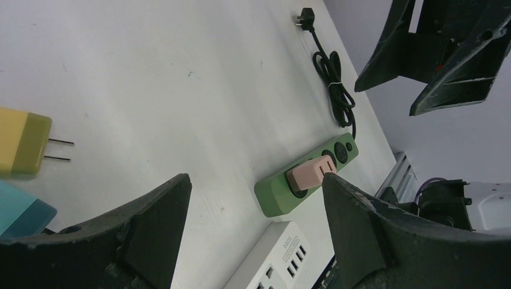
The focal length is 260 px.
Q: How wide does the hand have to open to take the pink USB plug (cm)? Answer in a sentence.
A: Side to side, the width of the pink USB plug is about 2.9 cm.
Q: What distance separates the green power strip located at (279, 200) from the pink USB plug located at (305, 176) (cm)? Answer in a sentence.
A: The distance of the green power strip located at (279, 200) from the pink USB plug located at (305, 176) is about 4.1 cm.
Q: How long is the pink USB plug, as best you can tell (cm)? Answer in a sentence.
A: Measured along its longest side, the pink USB plug is about 5.7 cm.
